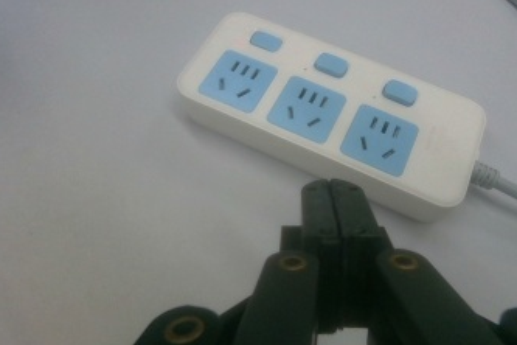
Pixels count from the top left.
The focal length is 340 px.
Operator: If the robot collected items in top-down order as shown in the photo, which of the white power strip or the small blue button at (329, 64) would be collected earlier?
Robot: The small blue button.
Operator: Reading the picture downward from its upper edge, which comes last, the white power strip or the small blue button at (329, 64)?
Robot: The white power strip.
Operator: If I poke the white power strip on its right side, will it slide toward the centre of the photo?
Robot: Yes.
